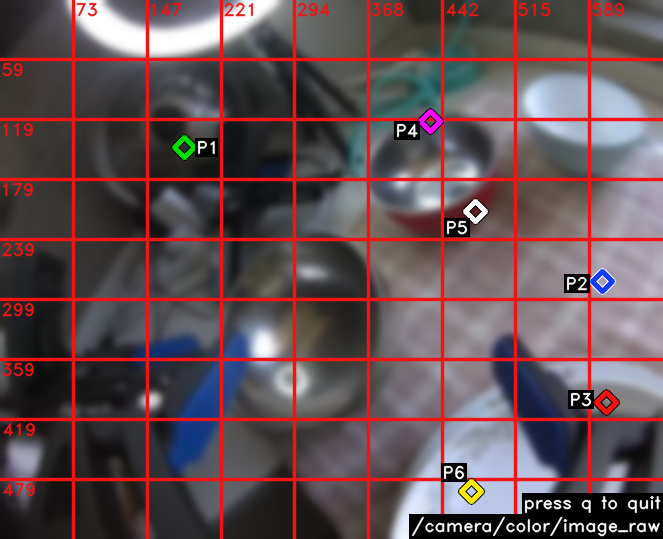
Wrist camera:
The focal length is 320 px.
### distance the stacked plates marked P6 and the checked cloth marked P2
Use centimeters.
They're about 16.7 cm apart.

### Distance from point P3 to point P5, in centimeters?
It comes to 16.3 cm.

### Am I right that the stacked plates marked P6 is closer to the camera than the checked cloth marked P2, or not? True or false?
true

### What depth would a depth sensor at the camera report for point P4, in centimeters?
Around 25.5 cm.

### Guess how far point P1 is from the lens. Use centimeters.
Around 49.6 cm.

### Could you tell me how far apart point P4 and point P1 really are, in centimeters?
It's about 43.0 cm.

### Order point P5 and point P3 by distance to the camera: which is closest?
Point P3 sits closer.

